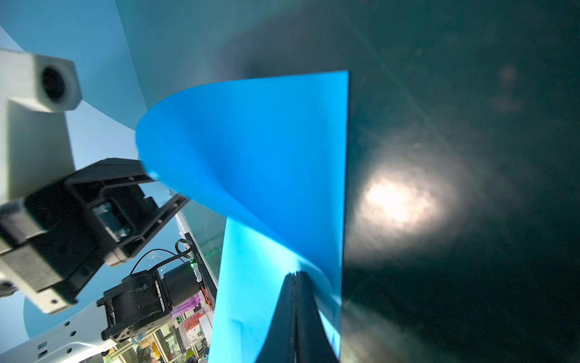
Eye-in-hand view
Input: How far does the spot at (73, 330) lie from the point of view of this shot?
Output: 11.2 inches.
Input: What is the depth separation between the spot at (501, 99) and the spot at (285, 325), the farther of the two?
Output: 1.3 inches.
Input: Tell me how far it is between the spot at (501, 99) and the spot at (63, 85).
Output: 7.3 inches.
Input: Guess how far the spot at (120, 257) is from the lens.
Output: 5.5 inches.
Input: From the camera's point of view, is the spot at (128, 74) more than 10 inches away?
Output: Yes.
Input: Which one is less deep in the scene, the spot at (333, 248) or the spot at (63, 85)?
Output: The spot at (333, 248).
Input: Can you measure the spot at (128, 74) to the spot at (285, 325)?
Output: 24.6 inches.
